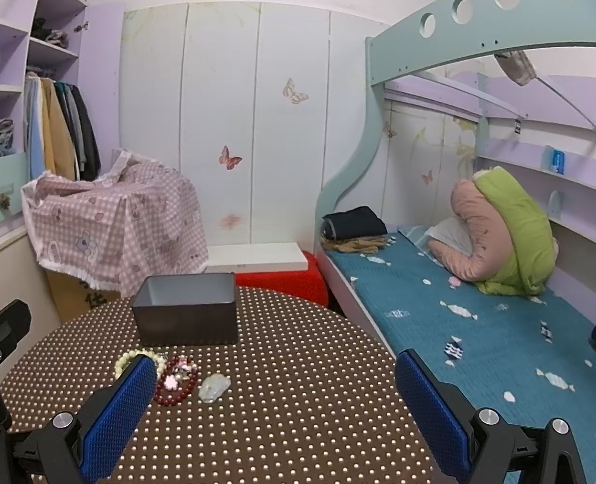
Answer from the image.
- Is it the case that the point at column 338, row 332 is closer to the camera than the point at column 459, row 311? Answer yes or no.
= Yes.
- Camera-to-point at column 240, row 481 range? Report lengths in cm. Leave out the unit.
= 19.4
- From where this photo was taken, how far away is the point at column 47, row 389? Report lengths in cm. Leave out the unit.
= 24.2
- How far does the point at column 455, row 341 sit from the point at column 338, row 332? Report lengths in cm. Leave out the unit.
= 65.5
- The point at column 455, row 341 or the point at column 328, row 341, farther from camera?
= point at column 455, row 341
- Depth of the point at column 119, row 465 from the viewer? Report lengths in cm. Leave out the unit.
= 18.0
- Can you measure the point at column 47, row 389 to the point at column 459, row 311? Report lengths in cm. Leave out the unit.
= 124.9
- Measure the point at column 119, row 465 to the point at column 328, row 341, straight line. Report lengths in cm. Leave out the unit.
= 31.7
